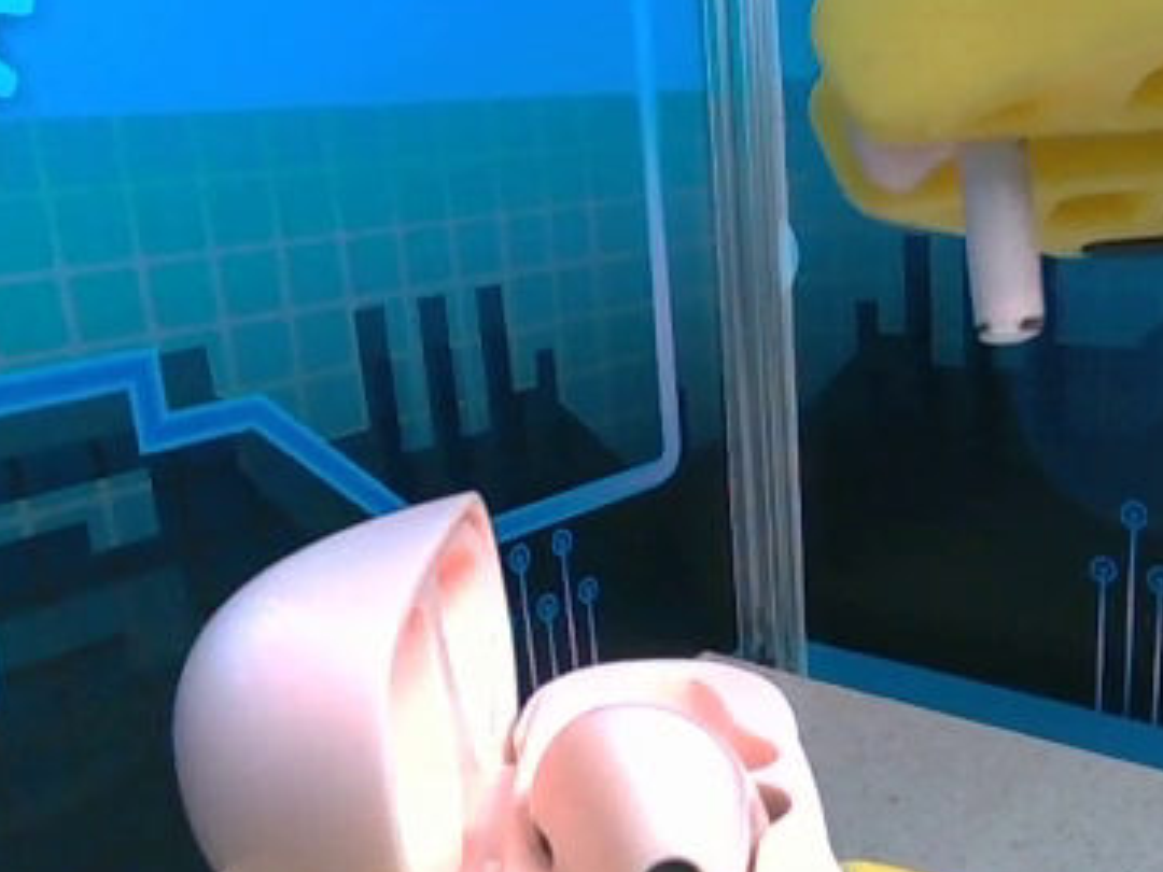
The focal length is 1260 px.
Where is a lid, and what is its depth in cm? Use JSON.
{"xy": [350, 689], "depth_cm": 6.4}
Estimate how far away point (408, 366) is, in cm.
71.1
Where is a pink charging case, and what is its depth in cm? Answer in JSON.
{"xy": [408, 825], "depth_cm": 6.2}
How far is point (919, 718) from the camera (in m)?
0.807
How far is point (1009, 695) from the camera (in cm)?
85.1
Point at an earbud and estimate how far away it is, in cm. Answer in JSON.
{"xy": [644, 809], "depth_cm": 6.5}
